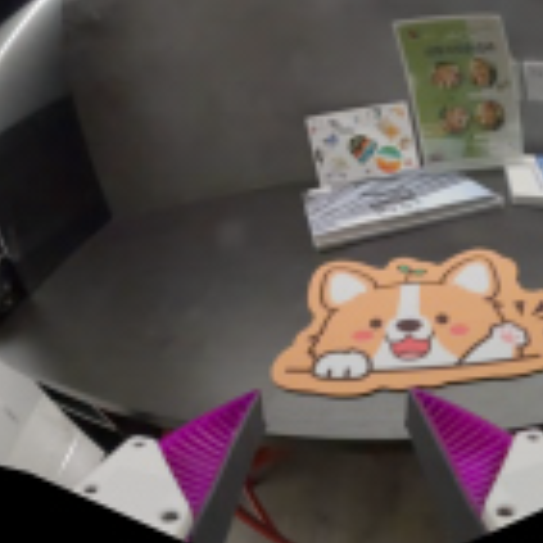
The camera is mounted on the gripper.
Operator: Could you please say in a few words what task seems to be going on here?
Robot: Apparently reaching toward a corgi-shaped mat
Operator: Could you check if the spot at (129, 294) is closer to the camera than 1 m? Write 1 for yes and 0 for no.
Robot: 1
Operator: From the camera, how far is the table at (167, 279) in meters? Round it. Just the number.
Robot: 0.53
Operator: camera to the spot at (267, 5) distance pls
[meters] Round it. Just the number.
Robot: 0.55
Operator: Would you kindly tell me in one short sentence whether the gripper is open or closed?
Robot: The gripper is open.
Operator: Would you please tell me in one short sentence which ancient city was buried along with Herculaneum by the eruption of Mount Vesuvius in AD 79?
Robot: The city of Pompeii was buried by that eruption.
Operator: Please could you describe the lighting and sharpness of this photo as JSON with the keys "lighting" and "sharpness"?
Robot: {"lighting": "dim to moderate indoor light", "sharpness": "slightly blurry, low resolution"}
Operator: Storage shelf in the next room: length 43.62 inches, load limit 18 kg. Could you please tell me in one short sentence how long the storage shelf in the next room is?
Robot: The storage shelf in the next room is 43.62 inches long.
